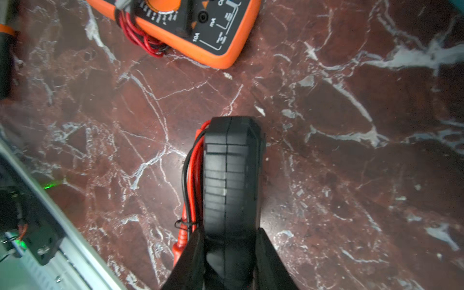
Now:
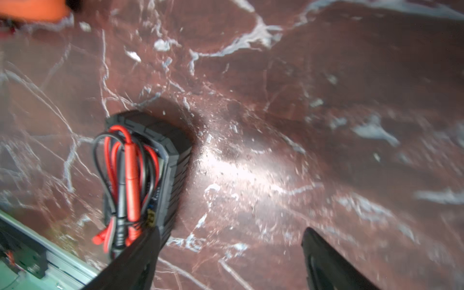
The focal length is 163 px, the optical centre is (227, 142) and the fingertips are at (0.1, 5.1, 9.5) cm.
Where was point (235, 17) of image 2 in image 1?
[355, 119]
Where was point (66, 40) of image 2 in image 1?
[205, 78]
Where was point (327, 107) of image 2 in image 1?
[408, 204]
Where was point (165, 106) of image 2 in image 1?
[271, 155]
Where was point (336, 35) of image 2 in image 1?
[428, 159]
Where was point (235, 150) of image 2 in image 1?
[319, 210]
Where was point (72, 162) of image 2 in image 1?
[151, 165]
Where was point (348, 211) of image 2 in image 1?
out of view
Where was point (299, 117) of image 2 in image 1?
[384, 204]
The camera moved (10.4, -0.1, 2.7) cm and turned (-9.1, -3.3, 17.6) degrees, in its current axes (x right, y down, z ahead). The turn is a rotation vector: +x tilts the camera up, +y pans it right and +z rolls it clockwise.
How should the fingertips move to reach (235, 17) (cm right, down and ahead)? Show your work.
Match in image 1: (355, 119)
Lens distortion: small
With the camera's turn undone = (355, 119) rotated by (9.1, 3.3, -17.6) degrees = (360, 46)
Disparity in x = 360 - 235 = 125 px
Pixels from centre = 360 - 227 = 133 px
Depth = (focal length * move right - pixels from centre * move ahead) / disparity = (163 * 10.4 - 133 * 2.7) / 125 = (1695.2 - 359.1) / 125 = 1336.1 / 125 = 10.7 cm
Right of the camera ~ 0.5 cm
Down from the camera ~ -7.7 cm
From the fingertips = (right, down, depth) - fingertips = (0.5, -7.7, 10.7) - (0.1, 5.1, 9.5) = (0.4, -12.8, 1.2) cm
Between the fingers? no
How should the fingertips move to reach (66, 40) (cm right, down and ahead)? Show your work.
Match in image 1: (205, 78)
Lens distortion: small
With the camera's turn undone = (205, 78) rotated by (9.1, 3.3, -17.6) degrees = (189, 56)
Disparity in x = 189 - 66 = 123 px
Pixels from centre = 189 - 227 = -38 px
Depth = (focal length * move right - pixels from centre * move ahead) / disparity = (163 * 10.4 - (-38) * 2.7) / 123 = (1695.2 - (-102.6)) / 123 = 1797.8 / 123 = 14.6 cm
Right of the camera ~ -14.5 cm
Down from the camera ~ -8.6 cm
From the fingertips = (right, down, depth) - fingertips = (-14.5, -8.6, 14.6) - (0.1, 5.1, 9.5) = (-14.6, -13.7, 5.1) cm
Between the fingers? no
